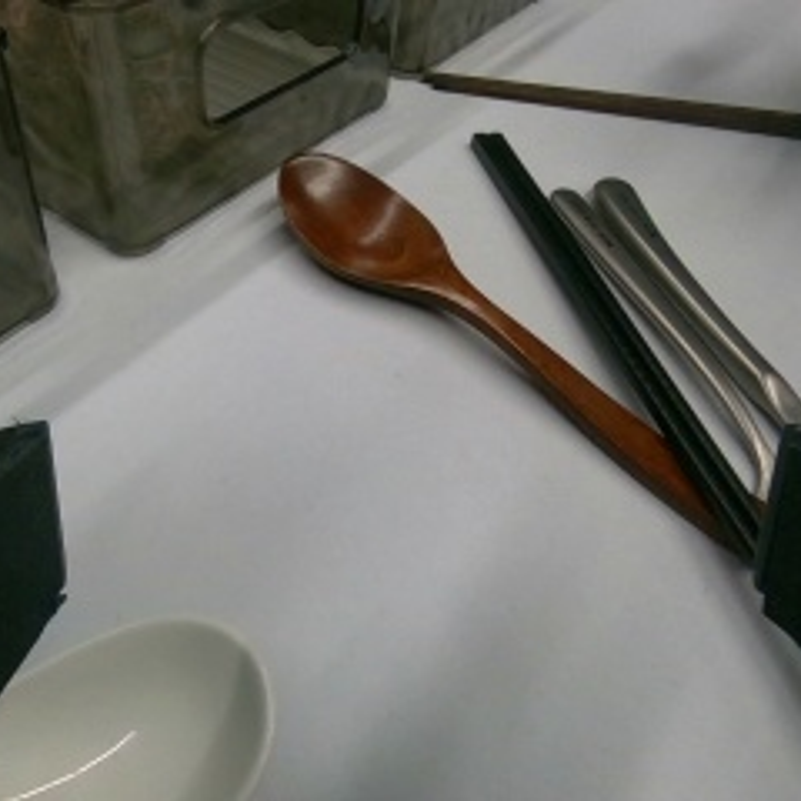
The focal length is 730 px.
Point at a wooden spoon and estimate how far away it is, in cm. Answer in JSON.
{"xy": [372, 238], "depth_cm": 22.5}
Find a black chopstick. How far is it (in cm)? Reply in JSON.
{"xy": [582, 282], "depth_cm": 23.1}
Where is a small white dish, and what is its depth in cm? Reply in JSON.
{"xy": [135, 722], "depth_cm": 13.7}
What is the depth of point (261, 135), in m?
0.249
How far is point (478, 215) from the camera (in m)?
0.261
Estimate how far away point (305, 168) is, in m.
0.236
